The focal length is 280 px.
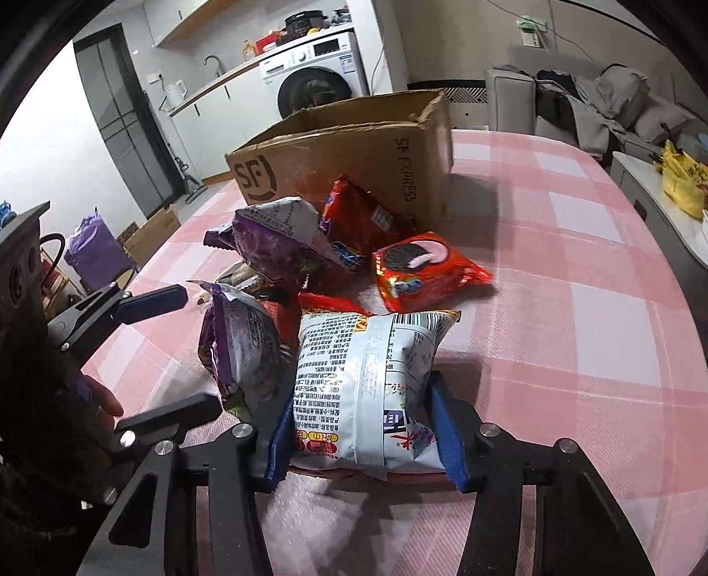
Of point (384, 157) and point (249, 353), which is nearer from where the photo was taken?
point (249, 353)

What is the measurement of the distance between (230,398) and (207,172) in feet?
9.93

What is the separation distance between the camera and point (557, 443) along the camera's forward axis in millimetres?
58

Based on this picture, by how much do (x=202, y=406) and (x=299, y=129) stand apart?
0.38 m

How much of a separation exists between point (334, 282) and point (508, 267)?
5.88 inches

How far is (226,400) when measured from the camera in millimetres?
118

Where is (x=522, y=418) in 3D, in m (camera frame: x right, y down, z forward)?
(0.100, 0.075, 0.129)

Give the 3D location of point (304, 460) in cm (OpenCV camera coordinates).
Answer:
(-1.9, 6.2, 8.5)

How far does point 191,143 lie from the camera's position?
7.201 feet

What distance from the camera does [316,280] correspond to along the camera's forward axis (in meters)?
0.22

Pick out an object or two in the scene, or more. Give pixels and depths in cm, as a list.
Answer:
- white snack bag [366,381]: 8.8 cm
- pink checked worktop [578,358]: 14.0 cm

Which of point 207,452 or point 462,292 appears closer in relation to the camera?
point 207,452

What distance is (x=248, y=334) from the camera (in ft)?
0.42

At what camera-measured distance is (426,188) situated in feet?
0.69

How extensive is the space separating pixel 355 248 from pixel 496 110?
1411 millimetres

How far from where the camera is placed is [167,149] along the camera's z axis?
2.12 metres

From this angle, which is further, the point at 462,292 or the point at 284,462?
the point at 462,292

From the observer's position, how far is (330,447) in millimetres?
82
